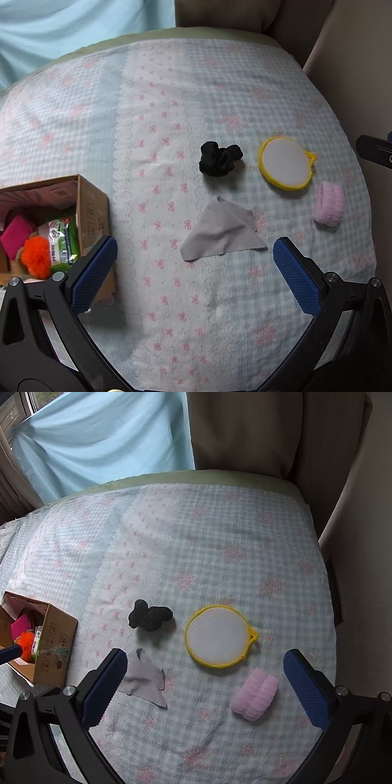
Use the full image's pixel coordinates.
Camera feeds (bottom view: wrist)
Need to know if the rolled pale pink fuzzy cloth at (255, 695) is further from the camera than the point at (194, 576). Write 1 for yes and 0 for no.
0
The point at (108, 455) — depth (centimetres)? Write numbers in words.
seventy-three centimetres
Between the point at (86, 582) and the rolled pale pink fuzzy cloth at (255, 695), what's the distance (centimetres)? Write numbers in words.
forty-five centimetres
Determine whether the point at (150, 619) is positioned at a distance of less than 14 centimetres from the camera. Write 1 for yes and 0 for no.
0
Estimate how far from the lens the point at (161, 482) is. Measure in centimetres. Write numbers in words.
fifty-seven centimetres
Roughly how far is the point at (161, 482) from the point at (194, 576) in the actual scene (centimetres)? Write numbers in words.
forty-two centimetres
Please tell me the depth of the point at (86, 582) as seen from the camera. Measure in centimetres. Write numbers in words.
forty-two centimetres
